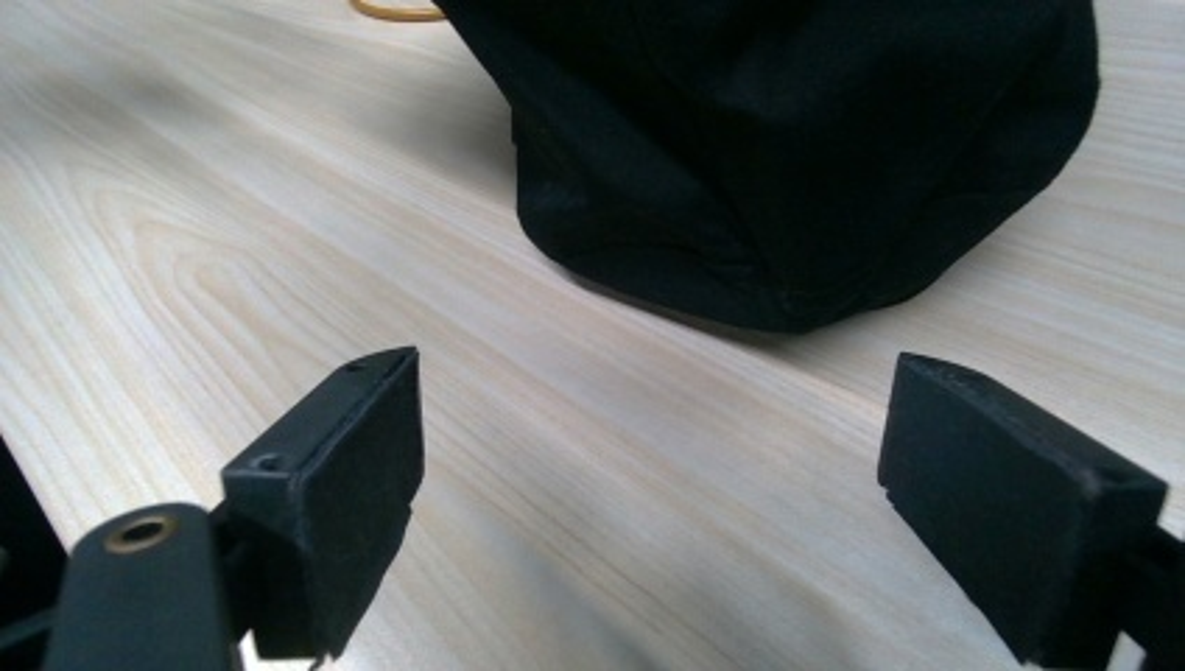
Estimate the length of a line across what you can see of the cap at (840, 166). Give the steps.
Physical span ≈ 13.6 cm
Endpoints: (518, 166), (1063, 166)
Span in pixels = 1063 - 518 = 545 px
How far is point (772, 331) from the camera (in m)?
0.16
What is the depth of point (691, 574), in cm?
12.7
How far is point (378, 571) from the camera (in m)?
0.08
